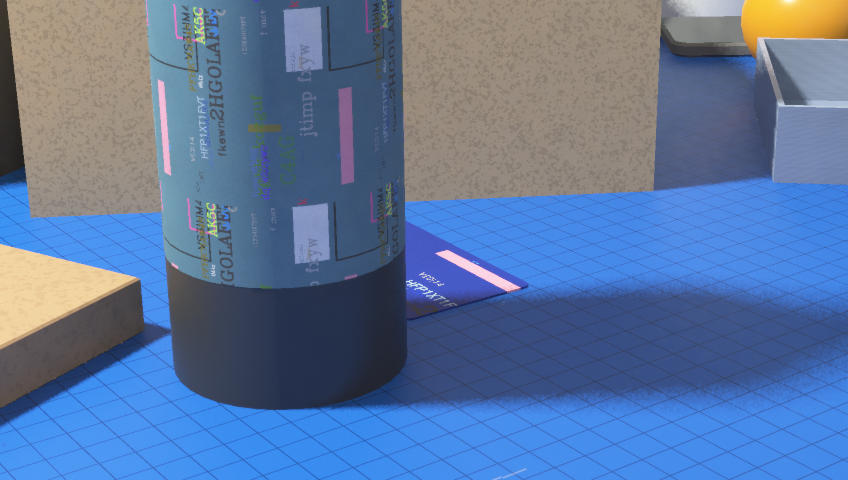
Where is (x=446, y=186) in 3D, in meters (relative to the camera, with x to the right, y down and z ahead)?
(0.009, -0.022, 0.638)

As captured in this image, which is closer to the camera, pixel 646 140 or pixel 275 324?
pixel 275 324

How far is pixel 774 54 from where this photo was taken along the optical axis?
759 mm

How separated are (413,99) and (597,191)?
0.09m

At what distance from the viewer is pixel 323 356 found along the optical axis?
1.505ft

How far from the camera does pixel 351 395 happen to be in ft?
1.53

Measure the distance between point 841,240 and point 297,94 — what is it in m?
0.26

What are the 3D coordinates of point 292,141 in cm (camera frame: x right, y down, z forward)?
(-3.7, -2.8, 43.3)

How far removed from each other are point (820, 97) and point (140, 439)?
1.456 feet

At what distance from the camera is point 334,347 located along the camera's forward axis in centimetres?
45.9

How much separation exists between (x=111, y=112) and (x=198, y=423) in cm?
19.9

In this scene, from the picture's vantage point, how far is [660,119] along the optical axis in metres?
0.75

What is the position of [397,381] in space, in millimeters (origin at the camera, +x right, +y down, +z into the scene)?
(-8, 45, 480)

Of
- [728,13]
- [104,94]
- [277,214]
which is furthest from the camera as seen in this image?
[728,13]

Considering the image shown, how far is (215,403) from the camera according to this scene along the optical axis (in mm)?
467

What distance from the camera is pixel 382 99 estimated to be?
0.45 meters

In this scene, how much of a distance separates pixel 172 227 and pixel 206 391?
0.05m

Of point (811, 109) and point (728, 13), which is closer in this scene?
point (811, 109)

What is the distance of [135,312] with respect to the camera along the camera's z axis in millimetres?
511

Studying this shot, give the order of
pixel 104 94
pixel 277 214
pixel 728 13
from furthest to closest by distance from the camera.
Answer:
pixel 728 13, pixel 104 94, pixel 277 214

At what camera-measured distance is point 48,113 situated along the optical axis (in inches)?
24.04

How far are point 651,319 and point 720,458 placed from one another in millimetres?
97

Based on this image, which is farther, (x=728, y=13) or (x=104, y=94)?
(x=728, y=13)
